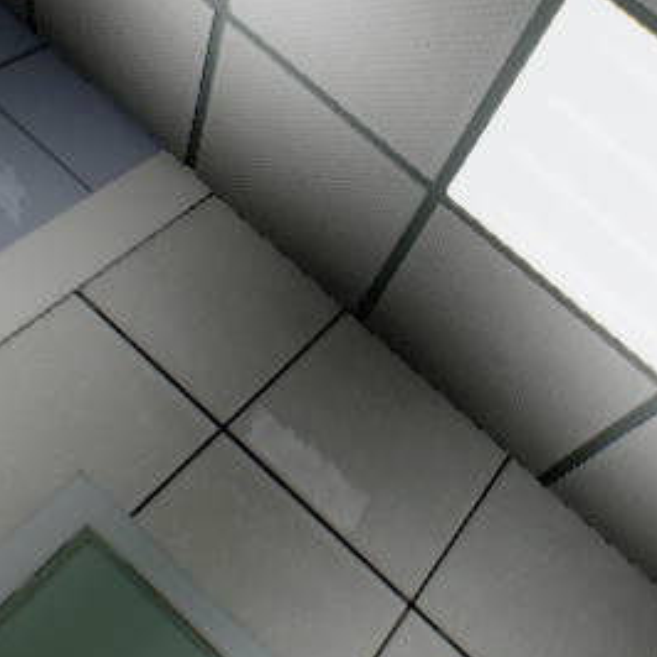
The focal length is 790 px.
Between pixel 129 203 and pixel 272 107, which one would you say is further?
pixel 129 203

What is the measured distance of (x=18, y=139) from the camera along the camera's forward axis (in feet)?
11.4

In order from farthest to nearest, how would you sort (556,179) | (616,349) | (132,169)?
(132,169), (616,349), (556,179)

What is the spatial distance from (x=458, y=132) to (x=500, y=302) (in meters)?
0.69

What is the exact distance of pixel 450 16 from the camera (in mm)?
2071

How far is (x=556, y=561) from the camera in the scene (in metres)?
3.25

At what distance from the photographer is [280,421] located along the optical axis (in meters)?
3.24

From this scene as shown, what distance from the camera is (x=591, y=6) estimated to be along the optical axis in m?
1.76

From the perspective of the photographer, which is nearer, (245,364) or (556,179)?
(556,179)

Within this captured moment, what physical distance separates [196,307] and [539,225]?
1525 millimetres

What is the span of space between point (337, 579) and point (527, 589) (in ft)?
2.40

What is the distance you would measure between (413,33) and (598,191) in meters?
0.72

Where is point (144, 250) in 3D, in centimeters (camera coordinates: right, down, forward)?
(-72, -35, 340)

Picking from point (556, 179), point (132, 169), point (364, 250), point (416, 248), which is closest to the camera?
point (556, 179)

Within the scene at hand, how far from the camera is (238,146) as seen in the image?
3.21 meters

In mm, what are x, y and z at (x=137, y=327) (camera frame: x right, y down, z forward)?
(-703, -42, 3267)

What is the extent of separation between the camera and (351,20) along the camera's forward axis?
2337 mm

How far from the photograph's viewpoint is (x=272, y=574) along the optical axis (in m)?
3.02

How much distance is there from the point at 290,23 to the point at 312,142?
1.55ft

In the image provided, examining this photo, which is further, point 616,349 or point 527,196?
point 616,349

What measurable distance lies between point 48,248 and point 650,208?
2297mm

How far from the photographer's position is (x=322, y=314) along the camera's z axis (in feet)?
11.4

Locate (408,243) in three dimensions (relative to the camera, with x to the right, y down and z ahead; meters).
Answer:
(0.30, -0.32, 2.91)
